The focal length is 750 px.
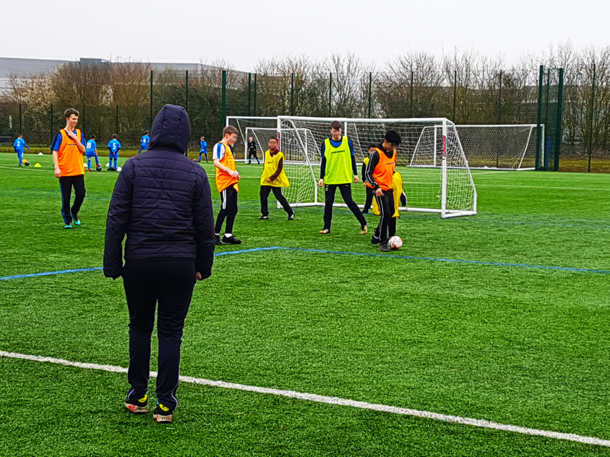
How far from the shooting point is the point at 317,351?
222 inches

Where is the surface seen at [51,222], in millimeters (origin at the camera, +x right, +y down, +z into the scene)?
(-4686, -105, 13773)

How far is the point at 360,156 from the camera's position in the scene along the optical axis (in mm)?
35219

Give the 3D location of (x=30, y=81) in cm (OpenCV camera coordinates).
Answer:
(-2620, -1405, 7100)

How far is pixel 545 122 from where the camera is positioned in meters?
37.9

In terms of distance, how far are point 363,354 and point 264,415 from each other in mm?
1434

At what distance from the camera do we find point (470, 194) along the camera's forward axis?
61.1 feet

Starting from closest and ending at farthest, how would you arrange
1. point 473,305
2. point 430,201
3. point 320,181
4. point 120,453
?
point 120,453, point 473,305, point 320,181, point 430,201

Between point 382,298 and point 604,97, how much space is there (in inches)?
1386

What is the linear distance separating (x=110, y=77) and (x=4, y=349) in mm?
57881

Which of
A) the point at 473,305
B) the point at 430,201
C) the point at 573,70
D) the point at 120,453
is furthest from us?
the point at 573,70

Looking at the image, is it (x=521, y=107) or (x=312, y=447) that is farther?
(x=521, y=107)

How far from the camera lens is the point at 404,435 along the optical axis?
4.03 metres

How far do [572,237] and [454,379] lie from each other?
859 cm

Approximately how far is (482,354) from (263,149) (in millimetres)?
33594

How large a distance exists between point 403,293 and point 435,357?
7.67 feet

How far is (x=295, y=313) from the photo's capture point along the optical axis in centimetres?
684

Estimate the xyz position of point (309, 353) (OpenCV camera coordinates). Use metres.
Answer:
(0.03, 0.93, 5.58)

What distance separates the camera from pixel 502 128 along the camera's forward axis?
39656 mm

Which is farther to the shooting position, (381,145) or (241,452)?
(381,145)

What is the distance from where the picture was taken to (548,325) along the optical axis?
651 cm

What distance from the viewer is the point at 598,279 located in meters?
8.74
